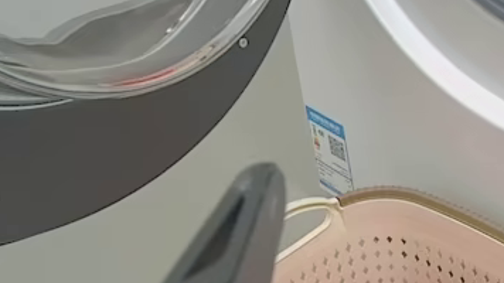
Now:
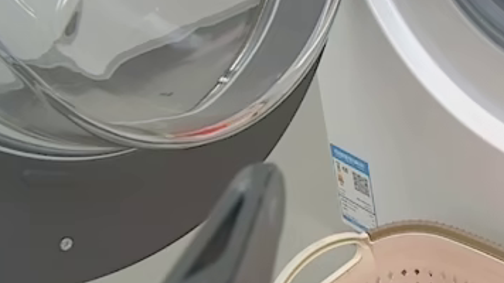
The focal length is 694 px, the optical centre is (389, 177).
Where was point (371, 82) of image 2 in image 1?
[347, 42]
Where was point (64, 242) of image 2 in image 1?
out of view
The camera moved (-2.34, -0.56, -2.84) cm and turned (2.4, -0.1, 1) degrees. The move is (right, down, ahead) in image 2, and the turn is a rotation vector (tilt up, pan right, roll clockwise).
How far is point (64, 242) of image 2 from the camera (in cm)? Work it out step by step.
Same point in image 1: out of view, so can't triangulate
Depth ≈ 37.6 cm
